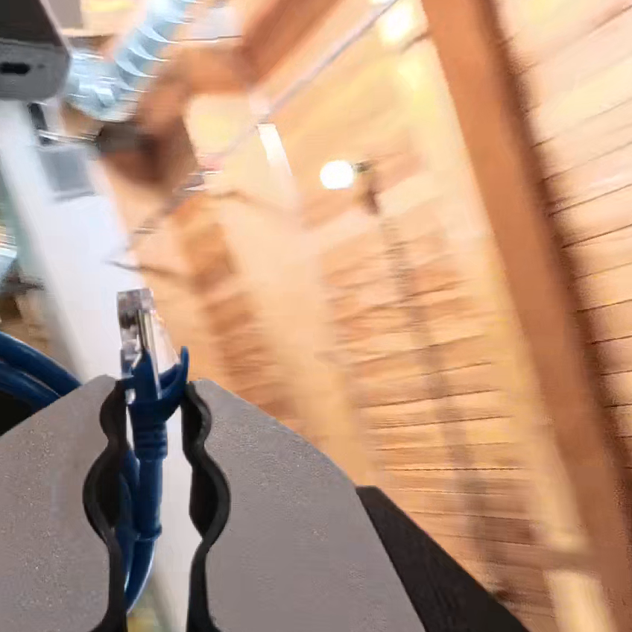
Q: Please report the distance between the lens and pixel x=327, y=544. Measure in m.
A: 0.08 metres
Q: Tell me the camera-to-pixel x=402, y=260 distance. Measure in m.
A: 3.20 metres
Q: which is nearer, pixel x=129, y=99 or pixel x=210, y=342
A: pixel x=129, y=99
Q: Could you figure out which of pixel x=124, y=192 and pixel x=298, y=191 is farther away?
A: pixel x=124, y=192
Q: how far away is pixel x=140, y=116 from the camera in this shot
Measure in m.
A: 4.42 metres
